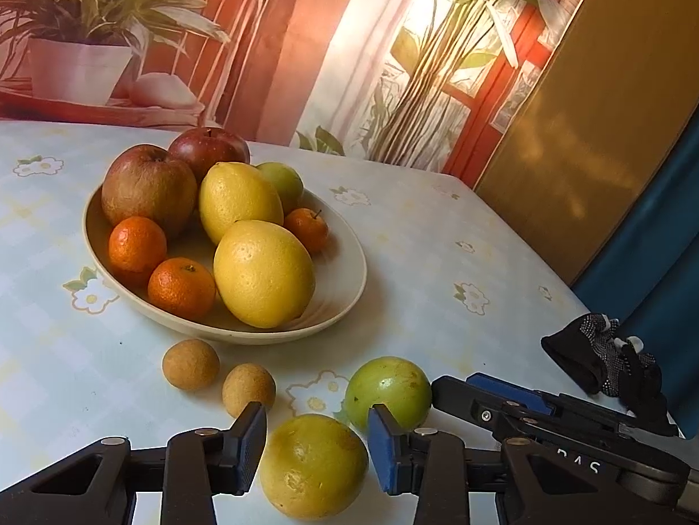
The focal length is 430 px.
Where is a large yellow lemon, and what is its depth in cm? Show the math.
Position in the image: (235, 191)
Edges: (198, 209), (274, 186)
Size in pixels = √((274 − 198)² + (209 − 186)²) = 79 px
Physical size ≈ 5.0 cm
Depth = focal length × physical size / size in pixels = 430 × 5.0 / 79 = 27.2 cm
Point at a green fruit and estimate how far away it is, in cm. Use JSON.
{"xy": [394, 382], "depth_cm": 19.5}
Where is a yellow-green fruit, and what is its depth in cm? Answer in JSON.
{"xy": [314, 460], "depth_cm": 15.8}
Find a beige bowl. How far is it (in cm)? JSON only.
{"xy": [340, 263], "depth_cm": 31.0}
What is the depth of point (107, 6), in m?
0.361
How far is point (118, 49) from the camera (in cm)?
40.8
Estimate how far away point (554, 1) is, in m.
0.489
